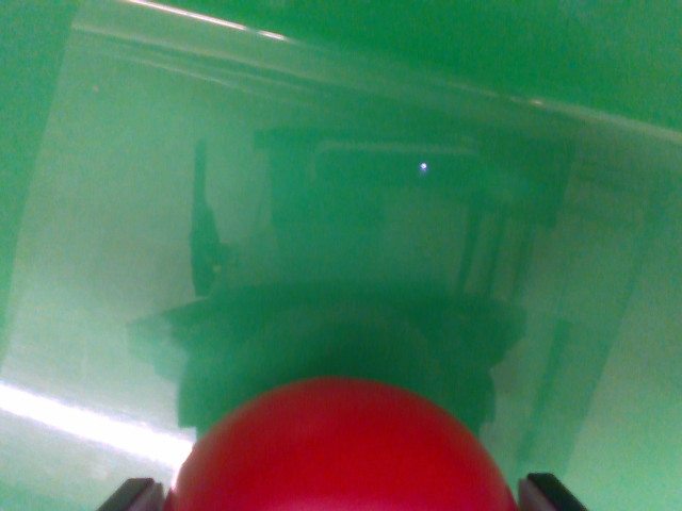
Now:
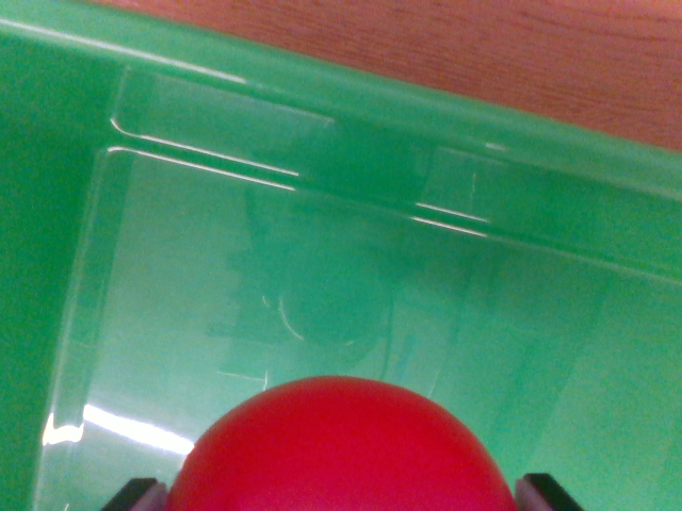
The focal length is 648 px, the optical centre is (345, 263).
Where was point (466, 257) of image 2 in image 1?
[619, 172]
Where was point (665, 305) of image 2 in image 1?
out of view
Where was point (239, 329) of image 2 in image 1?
[208, 303]
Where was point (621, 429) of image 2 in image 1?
out of view
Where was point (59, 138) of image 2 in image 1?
out of view
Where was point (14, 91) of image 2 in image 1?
out of view
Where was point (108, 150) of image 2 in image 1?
out of view
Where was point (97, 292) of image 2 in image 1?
out of view
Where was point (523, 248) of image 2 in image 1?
out of view
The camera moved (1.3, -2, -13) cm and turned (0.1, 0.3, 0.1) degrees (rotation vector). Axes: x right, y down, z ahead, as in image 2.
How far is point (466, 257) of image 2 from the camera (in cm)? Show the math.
Match in image 1: (619, 172)
Lens distortion: small
Corrected for the turn = (619, 172) rotated by (-0.1, -0.3, -0.1) degrees = (615, 173)
Shift in x = 615 - 466 = 149 px
Pixels from centre = 615 - 345 = 270 px
Depth = (focal length * move right - pixels from centre * move ahead) / shift = (648 * 1.3 - 270 * (-13)) / 149 = (842.4 - (-3510)) / 149 = 4352.4 / 149 = 29.2 cm
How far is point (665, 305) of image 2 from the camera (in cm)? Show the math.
Match in image 1: out of view, so can't triangulate
Depth by eye ~ 29.8 cm
